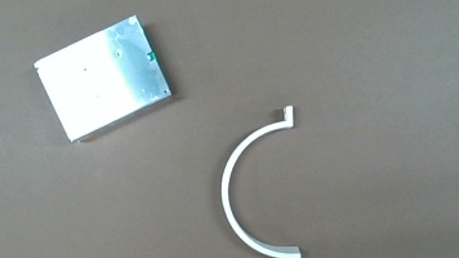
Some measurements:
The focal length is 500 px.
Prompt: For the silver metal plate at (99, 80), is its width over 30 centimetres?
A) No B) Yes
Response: A

